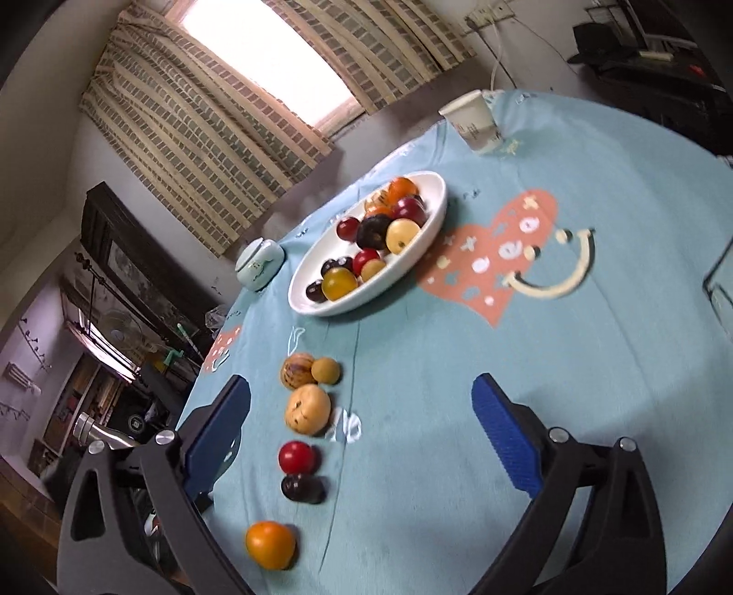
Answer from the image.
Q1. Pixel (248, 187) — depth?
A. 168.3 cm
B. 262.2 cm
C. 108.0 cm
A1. C.

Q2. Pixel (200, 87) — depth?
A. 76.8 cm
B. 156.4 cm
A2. A.

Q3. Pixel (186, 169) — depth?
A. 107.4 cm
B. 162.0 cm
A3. A.

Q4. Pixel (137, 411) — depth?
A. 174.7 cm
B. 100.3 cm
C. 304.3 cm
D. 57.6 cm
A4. C.

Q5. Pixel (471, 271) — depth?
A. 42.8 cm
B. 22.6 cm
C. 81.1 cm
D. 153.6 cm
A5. B.

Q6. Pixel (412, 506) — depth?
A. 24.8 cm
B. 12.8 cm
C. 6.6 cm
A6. B.

